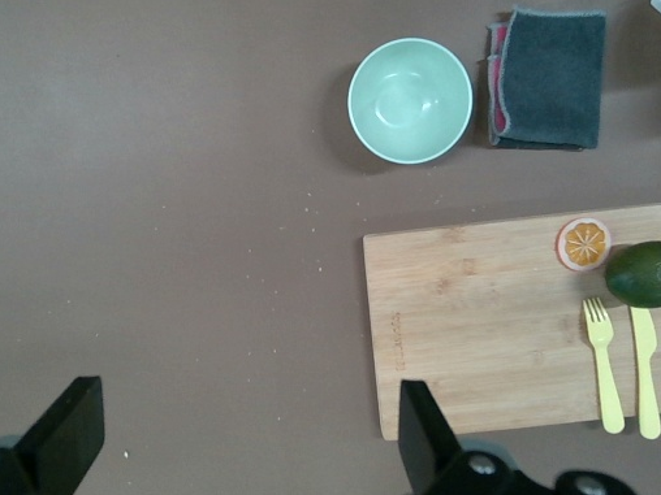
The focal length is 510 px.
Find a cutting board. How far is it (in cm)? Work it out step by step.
Pixel: (475, 303)
Edges: (515, 220), (537, 425)
Size in the image = √((537 - 515)² + (425 - 220)²) = 206 px
Actual size ≈ 23.7 cm
Depth = focal length · actual size / size in the image = 510 · 23.7 / 206 = 58.7 cm
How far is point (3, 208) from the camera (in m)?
0.565
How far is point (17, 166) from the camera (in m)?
0.559
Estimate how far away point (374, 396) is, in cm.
58.0
